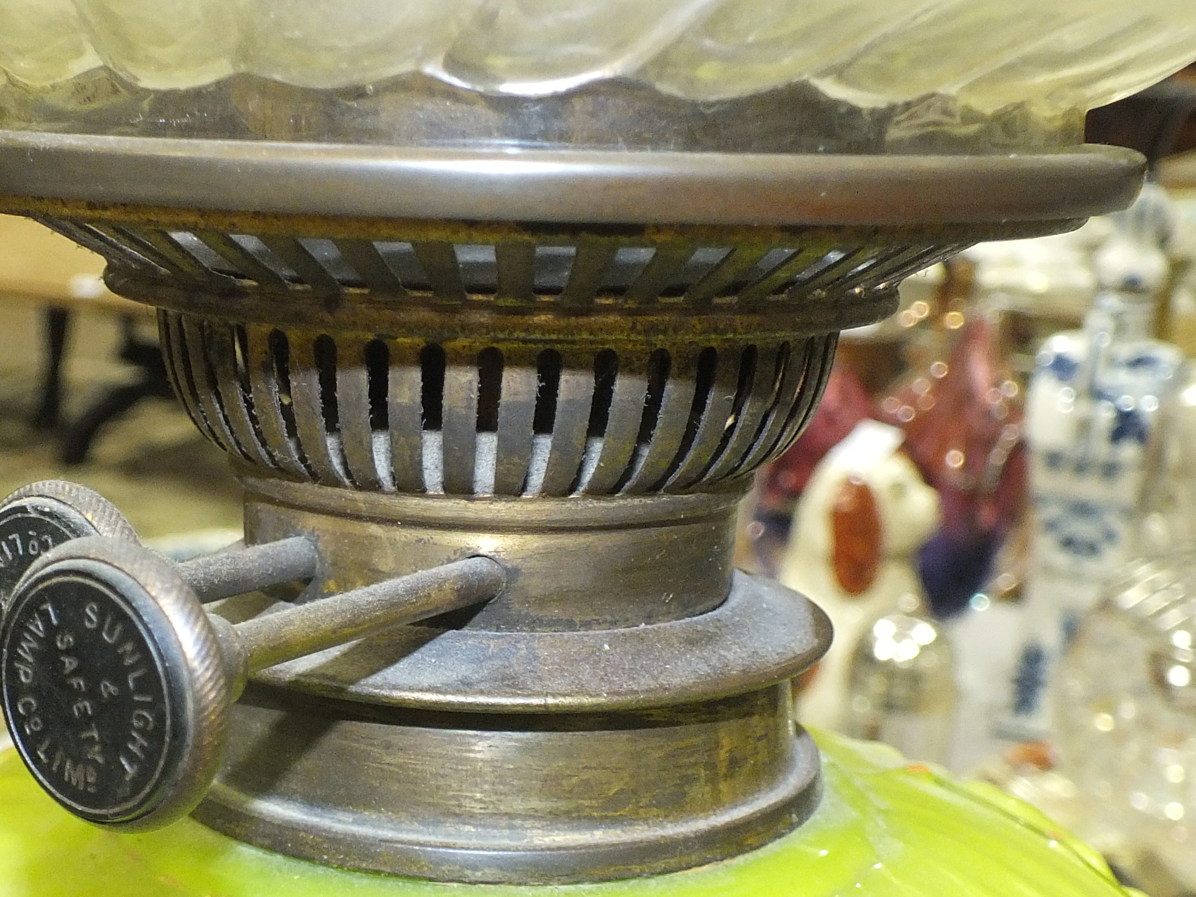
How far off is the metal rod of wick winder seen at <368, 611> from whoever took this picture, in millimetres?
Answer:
The camera is 239 millimetres from the metal rod of wick winder seen at <368, 611>.
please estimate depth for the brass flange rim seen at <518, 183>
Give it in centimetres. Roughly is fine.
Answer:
Roughly 22 centimetres from the viewpoint.
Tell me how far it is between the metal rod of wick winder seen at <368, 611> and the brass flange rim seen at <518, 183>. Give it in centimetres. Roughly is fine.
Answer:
Looks like 5 centimetres.
